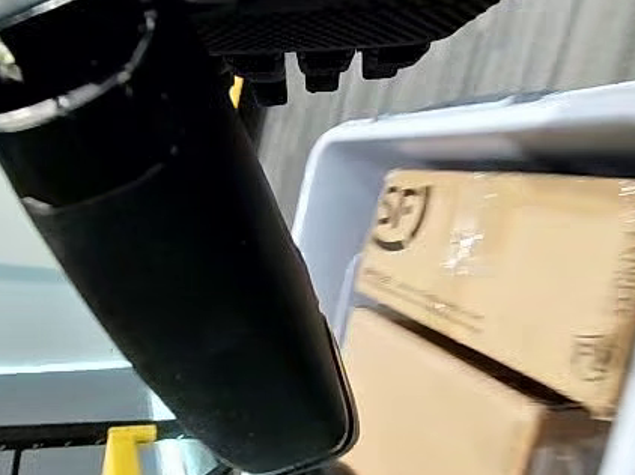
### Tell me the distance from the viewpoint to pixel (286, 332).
about 0.078 m

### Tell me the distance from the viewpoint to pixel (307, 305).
about 0.082 m

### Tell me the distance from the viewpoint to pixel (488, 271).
about 0.368 m

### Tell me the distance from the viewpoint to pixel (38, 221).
about 0.058 m

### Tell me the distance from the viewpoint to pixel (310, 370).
about 0.086 m

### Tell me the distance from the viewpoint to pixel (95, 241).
about 0.058 m

